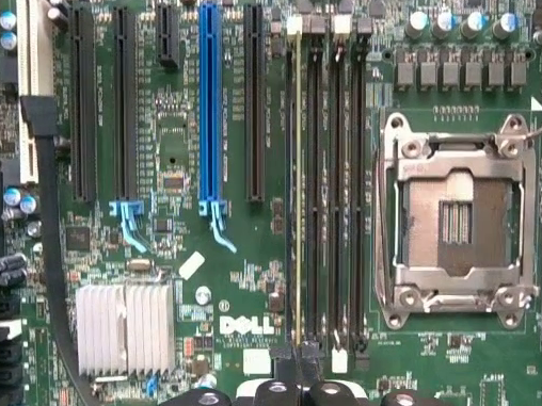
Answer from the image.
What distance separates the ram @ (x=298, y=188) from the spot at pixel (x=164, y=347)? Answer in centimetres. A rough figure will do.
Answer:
10 cm
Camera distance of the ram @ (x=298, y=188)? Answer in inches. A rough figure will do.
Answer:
7 in
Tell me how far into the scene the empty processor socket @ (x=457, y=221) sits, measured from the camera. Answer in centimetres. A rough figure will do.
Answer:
20 cm
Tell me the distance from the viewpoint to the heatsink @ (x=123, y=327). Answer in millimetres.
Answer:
194 mm
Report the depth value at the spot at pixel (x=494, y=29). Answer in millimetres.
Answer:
197 mm
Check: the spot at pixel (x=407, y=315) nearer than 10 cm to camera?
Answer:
no
